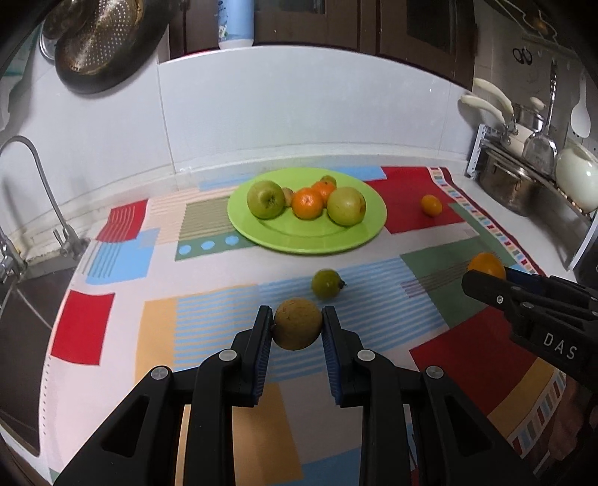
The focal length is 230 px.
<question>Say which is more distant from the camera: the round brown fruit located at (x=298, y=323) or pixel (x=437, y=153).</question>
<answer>Probably pixel (x=437, y=153).</answer>
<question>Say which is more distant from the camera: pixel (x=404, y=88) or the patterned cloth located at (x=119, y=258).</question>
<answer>Probably pixel (x=404, y=88).</answer>
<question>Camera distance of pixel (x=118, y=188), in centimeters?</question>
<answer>I'd estimate 32.1 centimeters.</answer>
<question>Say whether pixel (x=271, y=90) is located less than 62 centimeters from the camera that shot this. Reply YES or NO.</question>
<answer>YES</answer>
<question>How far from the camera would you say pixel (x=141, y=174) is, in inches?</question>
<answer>Roughly 12.9 inches from the viewpoint.</answer>
